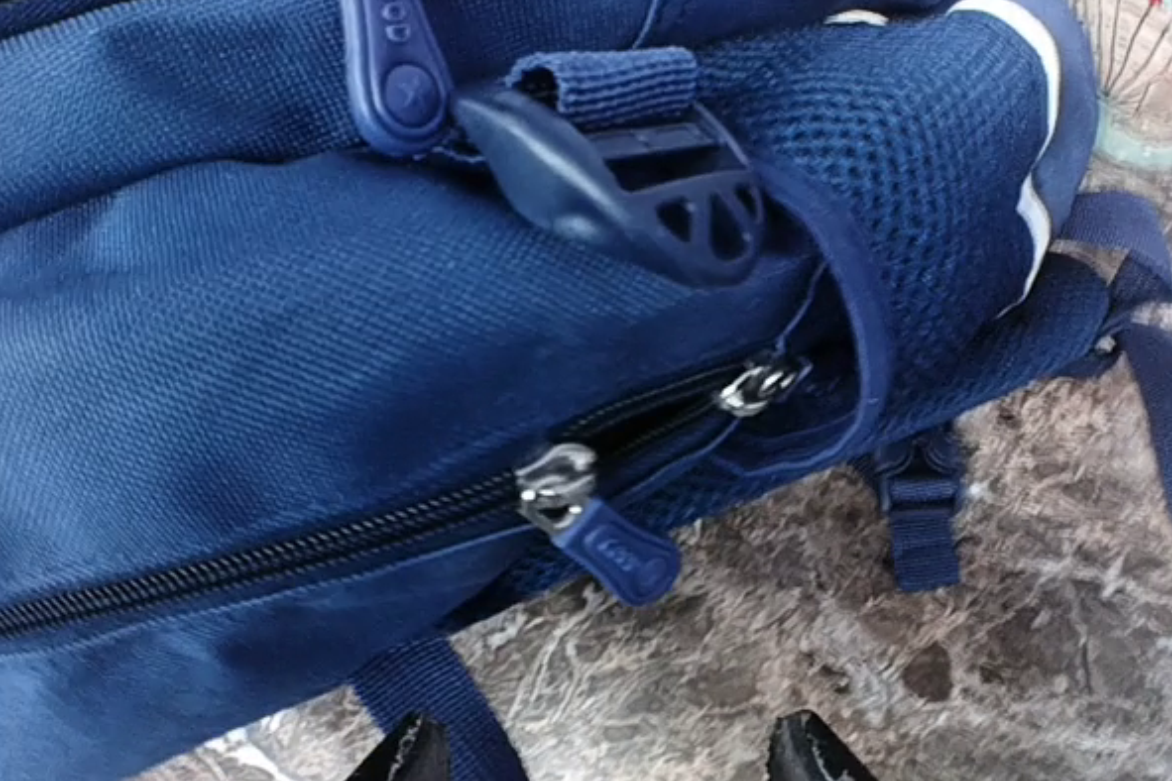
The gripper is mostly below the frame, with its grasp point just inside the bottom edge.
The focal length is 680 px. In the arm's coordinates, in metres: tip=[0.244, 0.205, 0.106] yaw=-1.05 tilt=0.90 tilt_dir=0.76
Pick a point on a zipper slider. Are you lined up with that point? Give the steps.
Zipper slider: pixel (397, 72)
Spot straight below the gripper: (706, 715)
Offset right in the image: about -0.007 m
Offset up in the image: about 0.072 m
Image right, in the arm's axes = (cos(yaw), sin(yaw)) = (cos(-1.05), sin(-1.05)) = (0.498, -0.867)
Image up, in the arm's axes = (-sin(yaw), cos(yaw)) = (0.867, 0.498)
Move = offset right * image right + offset up * image up = -0.007 * (0.498, -0.867) + 0.072 * (0.867, 0.498) = (0.059, 0.042) m
Goal = tip + move = (0.244, 0.205) + (0.059, 0.042) = (0.303, 0.247) m
Length of the move = sqrt(0.059^2 + 0.042^2) = 0.072 m
Lined up (within 0.02 m)? 0.072 >= 0.02, so no
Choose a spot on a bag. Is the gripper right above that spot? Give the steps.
Bag: pixel (423, 282)
Spot straight below the gripper: (706, 715)
Offset right in the image: about -0.006 m
Offset up in the image: about 0.051 m
Image right, in the arm's axes = (cos(yaw), sin(yaw)) = (cos(-1.05), sin(-1.05)) = (0.498, -0.867)
Image up, in the arm's axes = (-sin(yaw), cos(yaw)) = (0.867, 0.498)
Move = offset right * image right + offset up * image up = -0.006 * (0.498, -0.867) + 0.051 * (0.867, 0.498) = (0.041, 0.031) m
Goal = tip + move = (0.244, 0.205) + (0.041, 0.031) = (0.285, 0.236) m
Length of the move = sqrt(0.041^2 + 0.031^2) = 0.051 m
Lined up (within 0.02 m)? 0.051 >= 0.02, so no
